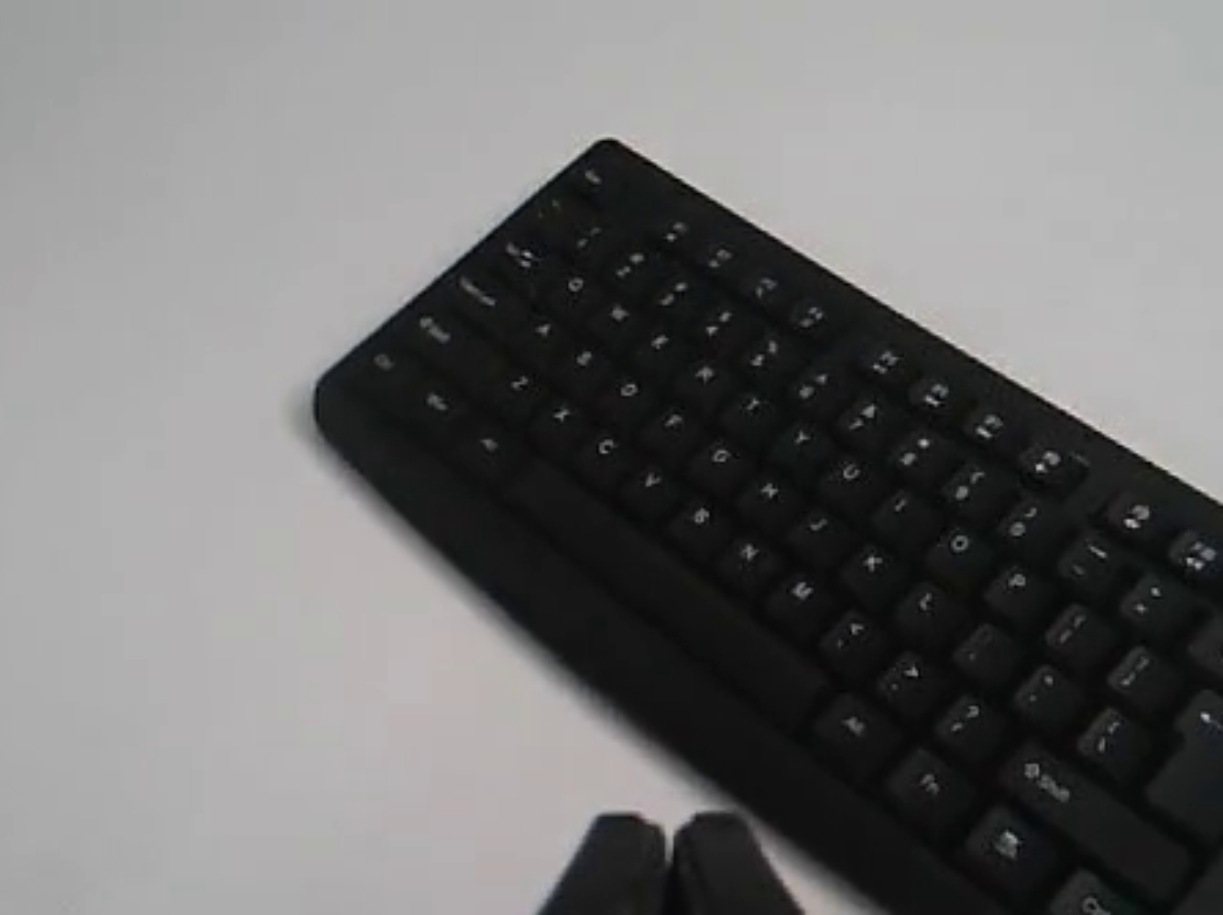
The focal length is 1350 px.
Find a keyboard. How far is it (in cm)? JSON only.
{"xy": [1185, 789], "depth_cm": 33.1}
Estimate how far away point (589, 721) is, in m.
0.378
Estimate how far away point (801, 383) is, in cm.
40.3
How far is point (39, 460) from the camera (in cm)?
44.3
